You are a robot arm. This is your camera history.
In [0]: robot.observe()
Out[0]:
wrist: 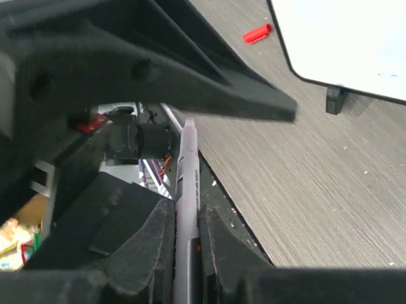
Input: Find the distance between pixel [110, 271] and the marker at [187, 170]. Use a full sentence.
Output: The Euclidean distance from pixel [110, 271] to the marker at [187, 170] measures 3.1 in.
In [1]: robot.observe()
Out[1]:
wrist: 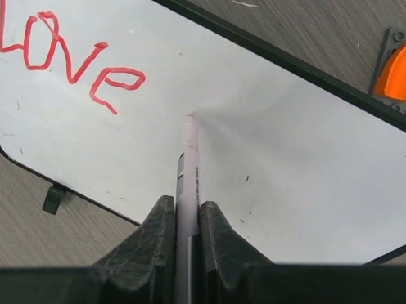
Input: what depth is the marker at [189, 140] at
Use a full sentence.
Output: The distance from the camera to the marker at [189, 140] is 6.8 in.
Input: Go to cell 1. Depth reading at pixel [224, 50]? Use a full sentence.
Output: As far as I can tell, pixel [224, 50] is 6.6 in from the camera.
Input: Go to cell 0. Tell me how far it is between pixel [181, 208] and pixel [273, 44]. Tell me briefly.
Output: Pixel [181, 208] and pixel [273, 44] sit about 15.1 in from each other.
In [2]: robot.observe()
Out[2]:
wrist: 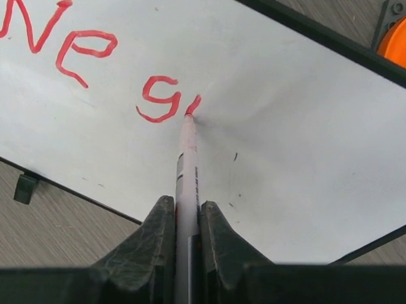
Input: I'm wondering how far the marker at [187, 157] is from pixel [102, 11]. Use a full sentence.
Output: In the real scene, pixel [102, 11] and the marker at [187, 157] are separated by 2.9 in, point to point.
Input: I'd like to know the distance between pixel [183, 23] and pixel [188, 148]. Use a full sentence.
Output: Pixel [188, 148] lies at a distance from pixel [183, 23] of about 2.2 in.
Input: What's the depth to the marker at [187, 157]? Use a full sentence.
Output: The camera sees the marker at [187, 157] at a depth of 6.3 in.
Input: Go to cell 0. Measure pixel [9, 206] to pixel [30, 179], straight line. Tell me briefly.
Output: The straight-line distance between pixel [9, 206] and pixel [30, 179] is 0.5 in.
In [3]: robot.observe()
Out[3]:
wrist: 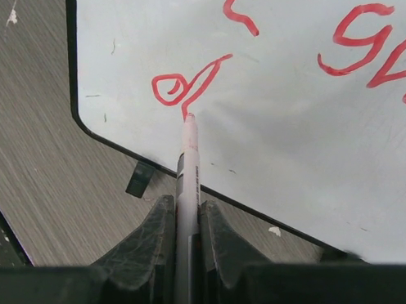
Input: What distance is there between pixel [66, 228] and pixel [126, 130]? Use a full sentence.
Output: The actual distance between pixel [66, 228] and pixel [126, 130] is close to 4.4 in.
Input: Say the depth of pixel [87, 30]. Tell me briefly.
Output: In camera coordinates, pixel [87, 30] has a depth of 7.7 in.
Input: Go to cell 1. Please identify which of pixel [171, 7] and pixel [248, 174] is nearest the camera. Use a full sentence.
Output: Comparing pixel [171, 7] with pixel [248, 174], the nearer to the camera is pixel [171, 7].
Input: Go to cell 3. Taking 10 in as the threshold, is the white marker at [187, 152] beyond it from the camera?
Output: Nope.
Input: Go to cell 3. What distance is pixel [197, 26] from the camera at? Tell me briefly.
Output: Pixel [197, 26] has a depth from the camera of 6.7 in.
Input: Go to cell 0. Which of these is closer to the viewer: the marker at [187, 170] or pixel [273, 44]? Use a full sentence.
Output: Out of the marker at [187, 170] and pixel [273, 44], closest to the camera is the marker at [187, 170].
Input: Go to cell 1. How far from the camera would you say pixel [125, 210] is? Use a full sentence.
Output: As far as I can tell, pixel [125, 210] is 11.5 in from the camera.
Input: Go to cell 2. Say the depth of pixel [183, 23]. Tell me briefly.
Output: Pixel [183, 23] has a depth from the camera of 5.9 in.
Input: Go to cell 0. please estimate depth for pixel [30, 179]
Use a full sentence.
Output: As far as I can tell, pixel [30, 179] is 5.9 in from the camera.
